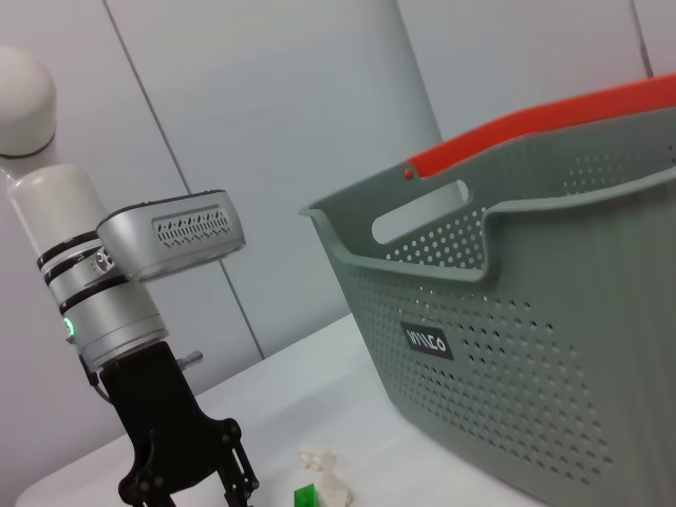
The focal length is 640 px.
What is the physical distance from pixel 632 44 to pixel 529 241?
34.1 cm

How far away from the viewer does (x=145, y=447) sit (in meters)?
0.432

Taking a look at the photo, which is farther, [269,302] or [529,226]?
[269,302]

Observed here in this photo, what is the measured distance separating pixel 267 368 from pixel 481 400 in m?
0.445

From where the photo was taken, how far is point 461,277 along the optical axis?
333 millimetres

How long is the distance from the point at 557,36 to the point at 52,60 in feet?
1.756

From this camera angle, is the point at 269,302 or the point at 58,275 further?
the point at 269,302

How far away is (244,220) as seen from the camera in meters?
0.819

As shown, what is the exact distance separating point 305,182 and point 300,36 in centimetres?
18.5

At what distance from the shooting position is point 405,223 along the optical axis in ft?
2.975

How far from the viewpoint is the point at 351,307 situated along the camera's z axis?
1.728ft

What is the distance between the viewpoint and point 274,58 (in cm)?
81.2

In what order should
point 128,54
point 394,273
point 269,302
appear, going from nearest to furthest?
point 394,273
point 128,54
point 269,302

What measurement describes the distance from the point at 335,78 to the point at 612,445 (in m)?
0.648

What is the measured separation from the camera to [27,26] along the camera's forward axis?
0.704 m

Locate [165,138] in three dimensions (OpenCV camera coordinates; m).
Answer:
(-0.215, -0.140, 0.771)

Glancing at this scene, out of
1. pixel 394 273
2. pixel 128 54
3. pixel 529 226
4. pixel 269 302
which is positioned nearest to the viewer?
pixel 529 226

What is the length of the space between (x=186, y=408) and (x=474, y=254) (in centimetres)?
31.2

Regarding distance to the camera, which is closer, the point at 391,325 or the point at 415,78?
the point at 391,325

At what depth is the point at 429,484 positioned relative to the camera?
44.8 centimetres

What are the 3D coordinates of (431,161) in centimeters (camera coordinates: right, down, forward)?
(8.3, -9.0, 60.8)

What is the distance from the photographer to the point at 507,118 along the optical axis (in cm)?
61.3

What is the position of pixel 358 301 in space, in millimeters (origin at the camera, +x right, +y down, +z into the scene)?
(11, 36, 500)
